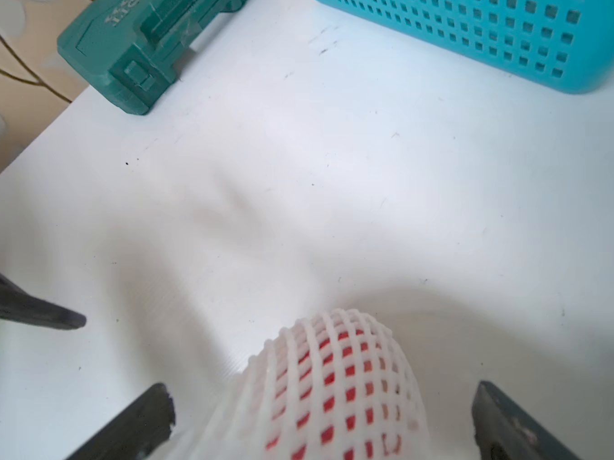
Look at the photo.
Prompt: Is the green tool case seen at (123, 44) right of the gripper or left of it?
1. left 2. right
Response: 1. left

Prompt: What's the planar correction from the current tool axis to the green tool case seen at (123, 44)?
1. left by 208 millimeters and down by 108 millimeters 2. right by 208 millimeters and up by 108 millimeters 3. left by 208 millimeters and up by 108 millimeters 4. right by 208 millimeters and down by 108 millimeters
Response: 3. left by 208 millimeters and up by 108 millimeters

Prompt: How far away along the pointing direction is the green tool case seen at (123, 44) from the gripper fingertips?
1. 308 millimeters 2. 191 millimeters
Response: 1. 308 millimeters

